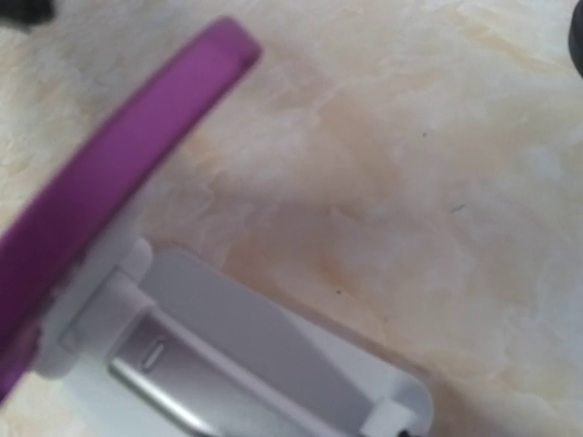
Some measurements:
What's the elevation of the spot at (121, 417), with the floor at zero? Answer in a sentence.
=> Measured up from the floor, the spot at (121, 417) is at 1.6 centimeters.
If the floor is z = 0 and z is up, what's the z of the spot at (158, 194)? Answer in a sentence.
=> The spot at (158, 194) is 0.0 centimeters above the floor.
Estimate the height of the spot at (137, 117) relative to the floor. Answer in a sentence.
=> Relative to the floor, the height of the spot at (137, 117) is 10.6 centimeters.
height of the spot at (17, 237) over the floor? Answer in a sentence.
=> Measured up from the floor, the spot at (17, 237) is at 10.6 centimeters.
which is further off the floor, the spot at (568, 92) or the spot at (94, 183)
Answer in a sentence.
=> Of the spot at (568, 92) and the spot at (94, 183), the spot at (94, 183) is higher.
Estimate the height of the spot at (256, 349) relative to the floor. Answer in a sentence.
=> Measured up from the floor, the spot at (256, 349) is at 1.5 centimeters.
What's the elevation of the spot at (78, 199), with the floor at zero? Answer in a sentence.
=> Relative to the floor, the height of the spot at (78, 199) is 10.4 centimeters.
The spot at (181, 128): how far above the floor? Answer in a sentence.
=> Measured up from the floor, the spot at (181, 128) is at 10.2 centimeters.
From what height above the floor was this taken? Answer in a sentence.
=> The lens's height over the floor is 13.3 centimeters.
